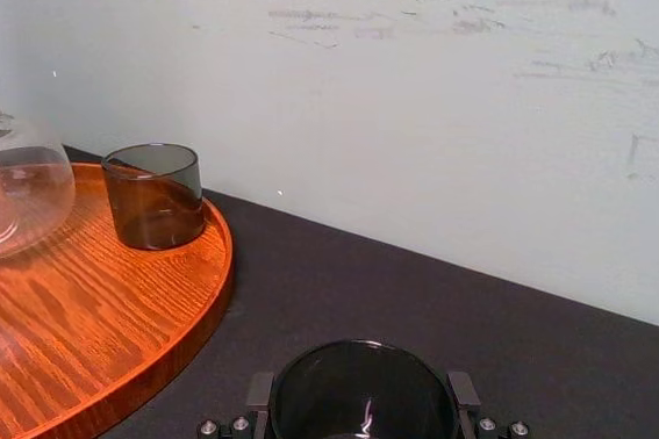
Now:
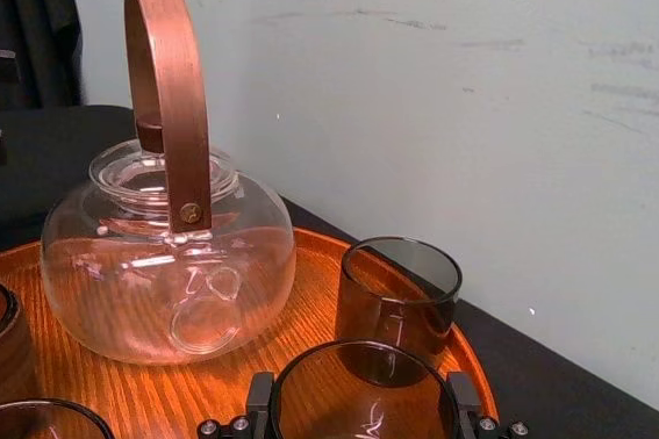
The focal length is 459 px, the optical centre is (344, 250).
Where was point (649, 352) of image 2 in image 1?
[347, 197]
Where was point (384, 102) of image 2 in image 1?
[138, 47]
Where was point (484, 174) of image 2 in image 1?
[222, 93]
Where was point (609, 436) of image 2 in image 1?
[322, 253]
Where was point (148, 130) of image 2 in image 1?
out of view
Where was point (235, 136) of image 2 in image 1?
[16, 100]
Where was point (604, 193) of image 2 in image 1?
[295, 90]
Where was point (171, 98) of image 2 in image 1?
out of view
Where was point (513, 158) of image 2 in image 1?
[237, 76]
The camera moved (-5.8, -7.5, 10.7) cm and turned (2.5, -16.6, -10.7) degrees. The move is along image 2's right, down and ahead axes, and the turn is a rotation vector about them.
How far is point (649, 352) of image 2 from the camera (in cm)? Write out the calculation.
Match in image 1: (347, 197)
Lens distortion: small
With the camera's turn undone = (347, 197) rotated by (-2.5, 16.6, 10.7) degrees = (492, 230)
Shift in x = 492 - 649 = -157 px
Pixels from centre = 492 - 344 = 148 px
Depth = (focal length · move right - pixels from centre · move ahead) / shift = (459 · (-5.8) - 148 · 10.7) / (-157) = (-2662.2 - 1583.6) / (-157) = -4245.8 / (-157) = 27.0 cm
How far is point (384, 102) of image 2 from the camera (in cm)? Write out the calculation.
Match in image 1: (138, 47)
Lens distortion: small
With the camera's turn undone = (138, 47) rotated by (-2.5, 16.6, 10.7) degrees = (319, 64)
Shift in x = 319 - 384 = -65 px
Pixels from centre = 319 - 344 = -25 px
Depth = (focal length · move right - pixels from centre · move ahead) / shift = (459 · (-5.8) - (-25) · 10.7) / (-65) = (-2662.2 - (-267.5)) / (-65) = -2394.7 / (-65) = 36.8 cm
